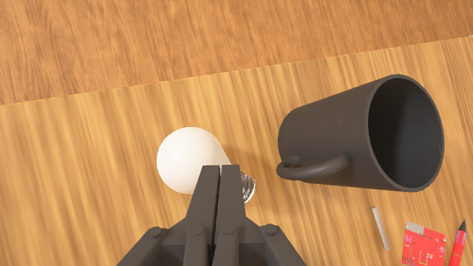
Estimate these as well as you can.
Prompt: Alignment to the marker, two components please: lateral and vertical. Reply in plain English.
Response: You'd go 33cm to the right and 21cm down.

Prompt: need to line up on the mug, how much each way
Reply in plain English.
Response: Approximately 9cm to the right and 0cm up.

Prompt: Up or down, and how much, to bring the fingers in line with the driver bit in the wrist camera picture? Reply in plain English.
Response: Nudge it 15cm down.

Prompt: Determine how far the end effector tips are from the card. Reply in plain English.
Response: My estimate: 35cm.

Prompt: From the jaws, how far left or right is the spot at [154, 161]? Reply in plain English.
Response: Something like 6cm to the left.

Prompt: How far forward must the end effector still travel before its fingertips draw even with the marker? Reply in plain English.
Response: Roughly 15cm ahead of the tips.

